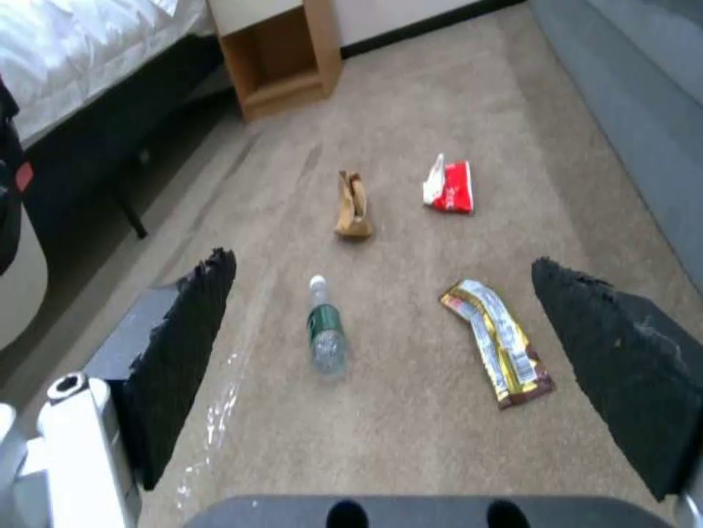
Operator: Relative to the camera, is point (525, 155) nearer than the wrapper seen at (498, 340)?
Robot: No.
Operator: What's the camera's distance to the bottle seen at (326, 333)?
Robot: 56.1 centimetres.
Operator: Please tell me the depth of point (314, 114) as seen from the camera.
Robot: 139.5 centimetres.
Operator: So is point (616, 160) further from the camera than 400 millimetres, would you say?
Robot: Yes.
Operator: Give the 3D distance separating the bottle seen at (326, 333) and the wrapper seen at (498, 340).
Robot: 25.5 centimetres.
